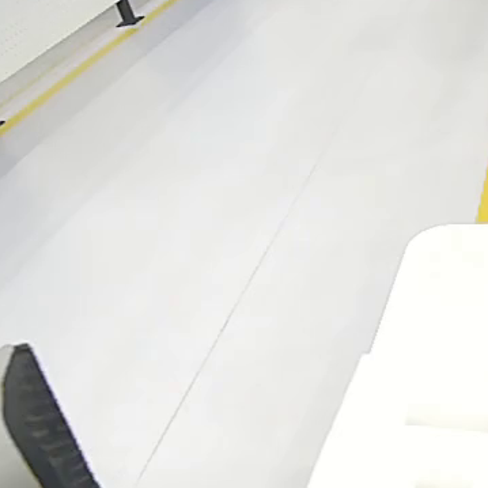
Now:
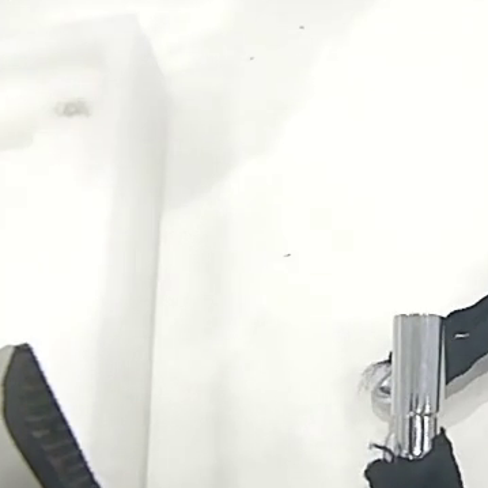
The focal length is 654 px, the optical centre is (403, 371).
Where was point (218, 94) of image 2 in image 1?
out of view
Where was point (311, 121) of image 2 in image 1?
out of view
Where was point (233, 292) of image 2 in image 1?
out of view
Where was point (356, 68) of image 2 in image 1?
out of view
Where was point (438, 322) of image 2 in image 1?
out of view
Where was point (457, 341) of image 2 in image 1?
out of view
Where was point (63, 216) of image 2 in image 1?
out of view
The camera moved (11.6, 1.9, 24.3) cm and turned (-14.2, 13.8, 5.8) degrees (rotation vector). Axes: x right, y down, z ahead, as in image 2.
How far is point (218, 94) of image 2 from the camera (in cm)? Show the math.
Match in image 1: out of view, so can't triangulate
Depth by eye ≈ 35.3 cm
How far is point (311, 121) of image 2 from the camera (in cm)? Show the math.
Match in image 1: out of view, so can't triangulate
Depth by eye ≈ 33.9 cm
